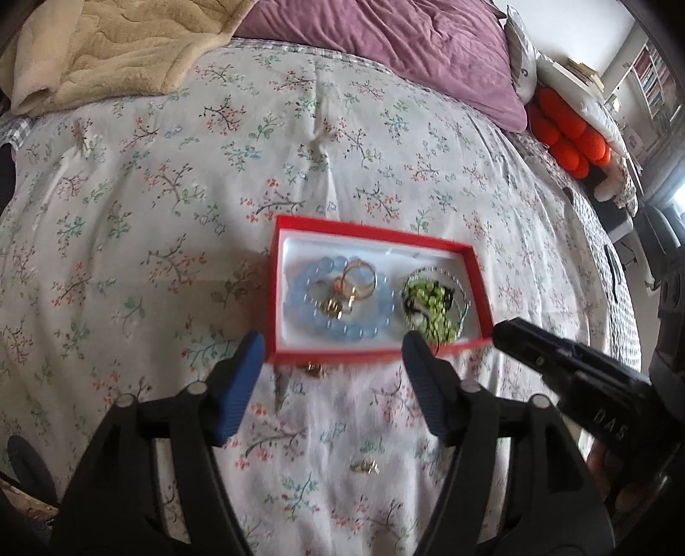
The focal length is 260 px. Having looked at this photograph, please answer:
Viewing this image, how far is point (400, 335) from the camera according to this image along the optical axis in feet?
0.587

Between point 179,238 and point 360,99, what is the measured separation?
0.289 metres

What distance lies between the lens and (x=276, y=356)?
141mm

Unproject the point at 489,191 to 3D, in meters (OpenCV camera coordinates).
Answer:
(0.260, -0.129, 0.363)

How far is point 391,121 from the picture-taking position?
314mm

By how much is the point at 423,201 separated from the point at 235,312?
242 mm

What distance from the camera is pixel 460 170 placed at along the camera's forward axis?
1.153ft

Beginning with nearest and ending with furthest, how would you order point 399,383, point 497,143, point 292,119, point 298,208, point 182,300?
point 182,300
point 399,383
point 298,208
point 292,119
point 497,143

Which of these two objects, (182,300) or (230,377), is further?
(182,300)

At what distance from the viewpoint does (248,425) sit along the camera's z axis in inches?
6.07

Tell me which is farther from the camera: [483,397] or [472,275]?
[472,275]

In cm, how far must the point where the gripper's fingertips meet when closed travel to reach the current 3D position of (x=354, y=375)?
8.1

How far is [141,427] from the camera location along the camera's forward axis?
0.055 metres

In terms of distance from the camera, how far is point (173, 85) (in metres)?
0.229

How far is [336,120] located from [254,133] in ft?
0.327

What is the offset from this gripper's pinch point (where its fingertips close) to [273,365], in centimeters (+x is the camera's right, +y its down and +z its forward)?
(-4.2, 3.5, 4.8)

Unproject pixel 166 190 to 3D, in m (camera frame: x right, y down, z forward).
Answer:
(-0.155, -0.074, 0.204)

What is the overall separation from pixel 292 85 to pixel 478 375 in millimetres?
407

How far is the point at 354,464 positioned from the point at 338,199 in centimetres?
24.3

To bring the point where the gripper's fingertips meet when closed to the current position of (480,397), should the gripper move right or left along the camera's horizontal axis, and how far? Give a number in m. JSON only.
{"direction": "right", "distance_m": 0.047}

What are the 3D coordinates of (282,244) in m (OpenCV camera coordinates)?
(-0.034, -0.017, 0.178)

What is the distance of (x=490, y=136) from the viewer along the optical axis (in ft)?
1.367

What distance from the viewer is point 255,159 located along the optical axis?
0.812 ft

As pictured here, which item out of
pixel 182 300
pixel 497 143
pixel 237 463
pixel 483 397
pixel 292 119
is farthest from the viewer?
pixel 497 143

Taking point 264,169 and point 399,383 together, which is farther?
point 264,169

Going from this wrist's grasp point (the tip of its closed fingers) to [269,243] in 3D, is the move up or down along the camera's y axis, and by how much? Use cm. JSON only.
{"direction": "up", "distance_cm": 5.7}

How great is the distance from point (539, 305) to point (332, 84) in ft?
1.431
